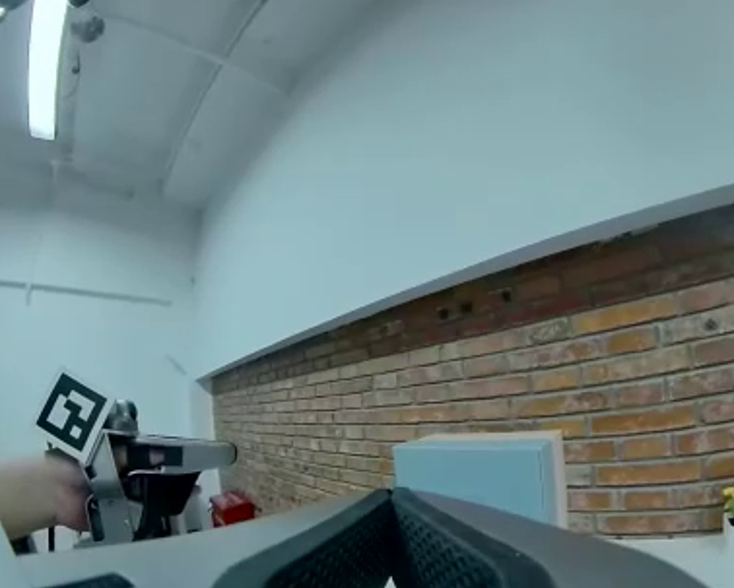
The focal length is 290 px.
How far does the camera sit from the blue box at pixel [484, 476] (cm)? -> 31
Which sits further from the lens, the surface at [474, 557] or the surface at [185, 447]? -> surface at [185, 447]
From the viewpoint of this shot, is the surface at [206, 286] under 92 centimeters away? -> No.
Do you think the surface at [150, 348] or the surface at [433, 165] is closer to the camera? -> surface at [433, 165]
